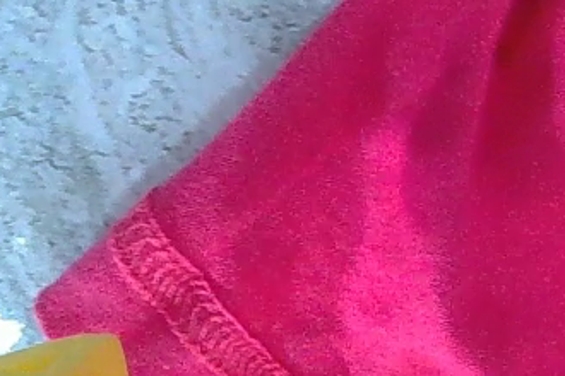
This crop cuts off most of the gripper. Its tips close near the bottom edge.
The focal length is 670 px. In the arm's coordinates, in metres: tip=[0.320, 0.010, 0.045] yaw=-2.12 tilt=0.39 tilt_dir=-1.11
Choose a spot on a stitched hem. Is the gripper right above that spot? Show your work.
Stitched hem: at (240, 368)
Spot straight below the gripper: (342, 298)
Error right in the image ≈ -0.019 m
Error up in the image ≈ -0.011 m
Image right, in the arm's axes = (cos(yaw), sin(yaw)) = (cos(-2.12), sin(-2.12)) = (-0.522, -0.853)
Image up, in the arm's axes = (-sin(yaw), cos(yaw)) = (0.853, -0.522)
Move = error right · image right + error up · image up = -0.019 · (-0.522, -0.853) + (-0.011) · (0.853, -0.522) = (0.001, 0.022) m
Goal = tip + move = (0.320, 0.010) + (0.001, 0.022) = (0.321, 0.032) m
Distance to move = √(0.001² + 0.022²) = 0.022 m
Lined up (within 0.02 m)? 0.022 ≥ 0.02, so no
